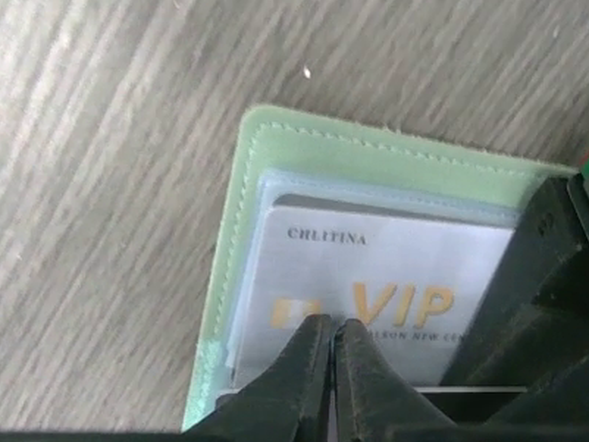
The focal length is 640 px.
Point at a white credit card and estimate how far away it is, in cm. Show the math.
Position in the image: (387, 267)
Edge pixels: (244, 288), (469, 321)
Apparent size = sqrt((469 - 244)^2 + (321 - 288)^2) = 227 px
True size: about 5.7 cm
Depth = focal length * true size / apparent size = 640 * 5.7 / 227 = 16.1 cm
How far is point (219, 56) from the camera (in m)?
0.13
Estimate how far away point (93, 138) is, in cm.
13.1
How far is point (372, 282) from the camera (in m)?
0.15
